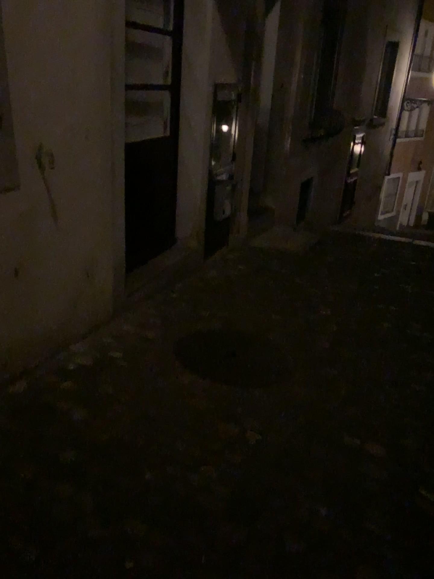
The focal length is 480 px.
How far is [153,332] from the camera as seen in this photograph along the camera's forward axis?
9.61ft

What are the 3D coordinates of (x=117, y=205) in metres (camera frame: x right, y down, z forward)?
(-0.59, -0.46, 2.84)

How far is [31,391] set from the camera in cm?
219

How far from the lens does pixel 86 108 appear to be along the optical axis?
236 centimetres

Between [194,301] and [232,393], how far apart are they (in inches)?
48.3

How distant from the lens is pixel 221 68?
12.9 ft

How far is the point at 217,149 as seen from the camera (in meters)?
4.30

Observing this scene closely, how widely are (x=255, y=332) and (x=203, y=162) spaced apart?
4.94 feet

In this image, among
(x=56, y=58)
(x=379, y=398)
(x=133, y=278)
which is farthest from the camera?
(x=133, y=278)

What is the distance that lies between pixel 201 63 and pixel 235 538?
10.7 ft

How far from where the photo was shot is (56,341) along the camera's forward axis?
2529mm

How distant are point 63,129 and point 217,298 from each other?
1.79 metres

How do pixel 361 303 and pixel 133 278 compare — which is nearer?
pixel 133 278

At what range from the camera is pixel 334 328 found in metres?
3.36

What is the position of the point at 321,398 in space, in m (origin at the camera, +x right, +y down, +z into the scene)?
(0.54, 0.59, 2.44)

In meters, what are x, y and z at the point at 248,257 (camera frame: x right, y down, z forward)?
(0.33, -0.26, 4.84)

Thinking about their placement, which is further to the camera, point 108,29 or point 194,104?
point 194,104

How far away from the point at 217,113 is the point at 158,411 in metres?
2.87

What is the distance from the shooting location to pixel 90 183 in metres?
2.53

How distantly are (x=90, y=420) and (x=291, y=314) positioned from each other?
1885 millimetres

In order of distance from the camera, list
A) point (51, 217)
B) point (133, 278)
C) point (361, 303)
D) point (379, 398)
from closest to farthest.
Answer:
point (51, 217), point (379, 398), point (133, 278), point (361, 303)

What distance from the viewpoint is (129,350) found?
2.67 m
